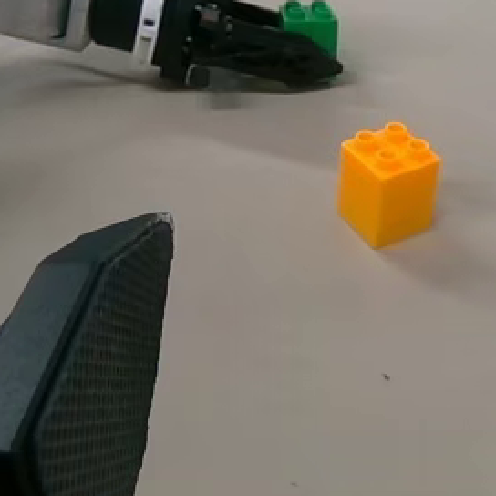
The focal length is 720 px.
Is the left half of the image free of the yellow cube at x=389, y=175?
yes
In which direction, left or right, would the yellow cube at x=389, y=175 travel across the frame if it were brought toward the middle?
left
